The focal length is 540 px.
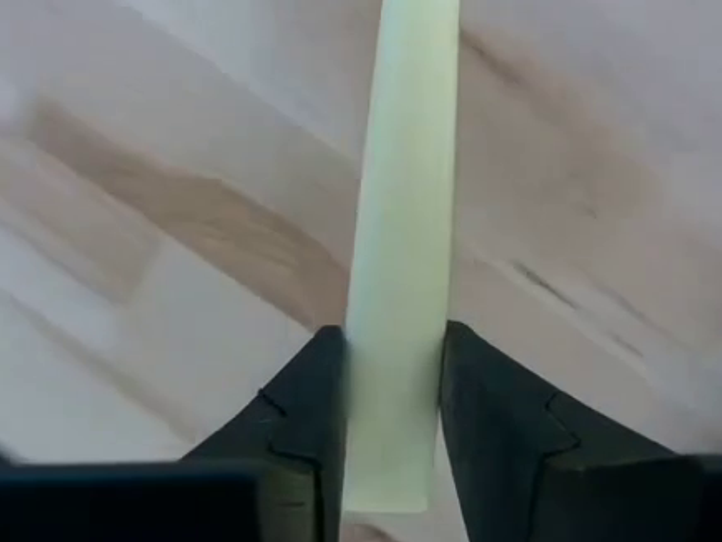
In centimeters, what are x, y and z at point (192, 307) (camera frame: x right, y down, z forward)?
(-4.6, 1.0, 14.8)

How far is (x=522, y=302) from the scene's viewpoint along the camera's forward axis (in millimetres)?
139

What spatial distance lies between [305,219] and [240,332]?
0.124ft

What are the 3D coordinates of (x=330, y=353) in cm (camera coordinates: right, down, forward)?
(-0.5, 1.4, 9.0)

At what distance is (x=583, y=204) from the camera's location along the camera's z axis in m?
0.130

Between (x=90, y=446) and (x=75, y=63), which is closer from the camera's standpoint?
(x=75, y=63)

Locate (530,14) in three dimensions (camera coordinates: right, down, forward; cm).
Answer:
(3.7, -5.6, 11.6)

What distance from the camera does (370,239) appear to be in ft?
0.315

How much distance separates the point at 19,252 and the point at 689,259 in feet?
0.575

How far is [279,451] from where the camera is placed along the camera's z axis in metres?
0.061

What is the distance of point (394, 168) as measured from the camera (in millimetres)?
95

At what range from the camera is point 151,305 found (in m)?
0.148

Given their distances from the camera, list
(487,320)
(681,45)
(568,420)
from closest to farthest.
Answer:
(568,420)
(681,45)
(487,320)

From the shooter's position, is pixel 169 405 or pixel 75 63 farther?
pixel 169 405

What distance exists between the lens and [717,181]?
126mm

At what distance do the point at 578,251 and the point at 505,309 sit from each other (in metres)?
0.023

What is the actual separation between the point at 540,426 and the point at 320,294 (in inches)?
3.36

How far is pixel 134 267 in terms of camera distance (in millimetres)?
145

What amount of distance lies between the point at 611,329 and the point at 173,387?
12.3 centimetres

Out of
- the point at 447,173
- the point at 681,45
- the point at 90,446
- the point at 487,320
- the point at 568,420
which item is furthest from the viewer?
the point at 90,446

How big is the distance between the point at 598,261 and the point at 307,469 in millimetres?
101

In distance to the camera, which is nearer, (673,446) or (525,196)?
(525,196)

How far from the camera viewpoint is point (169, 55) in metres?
0.125
